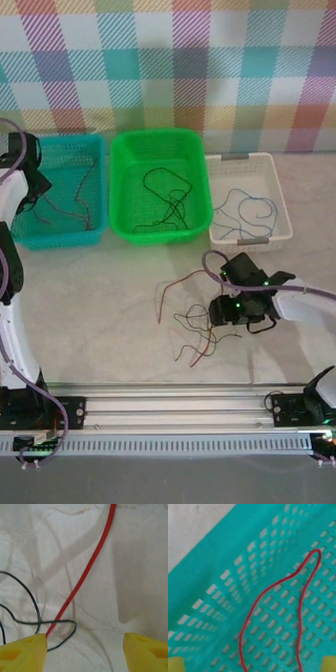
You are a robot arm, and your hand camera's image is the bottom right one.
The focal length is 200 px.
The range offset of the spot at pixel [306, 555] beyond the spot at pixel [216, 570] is 4.1 inches.
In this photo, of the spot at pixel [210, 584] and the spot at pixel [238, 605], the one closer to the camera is the spot at pixel [210, 584].
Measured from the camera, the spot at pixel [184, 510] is 7.8 inches away.
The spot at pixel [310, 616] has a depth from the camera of 7.6 inches.
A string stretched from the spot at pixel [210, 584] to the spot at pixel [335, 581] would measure 5.6 inches.
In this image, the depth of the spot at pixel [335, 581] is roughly 7.9 inches.
